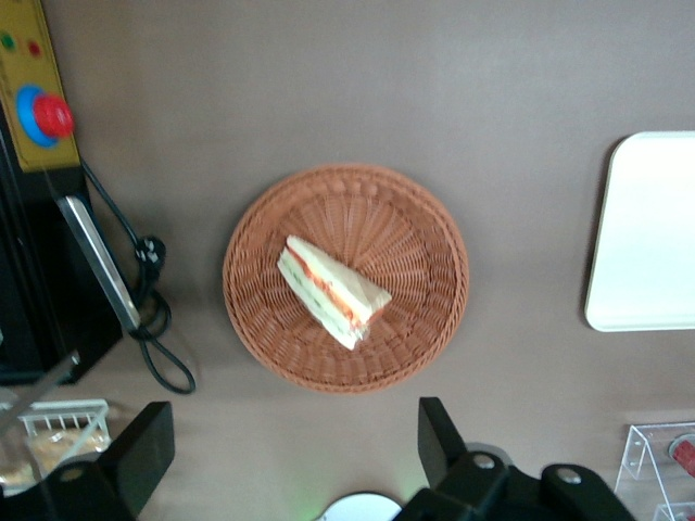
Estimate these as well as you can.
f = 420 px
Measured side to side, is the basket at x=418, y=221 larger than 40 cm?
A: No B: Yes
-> A
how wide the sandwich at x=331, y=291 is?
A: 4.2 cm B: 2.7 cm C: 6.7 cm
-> C
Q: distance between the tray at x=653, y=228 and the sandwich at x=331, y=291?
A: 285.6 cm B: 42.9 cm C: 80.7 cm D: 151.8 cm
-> B
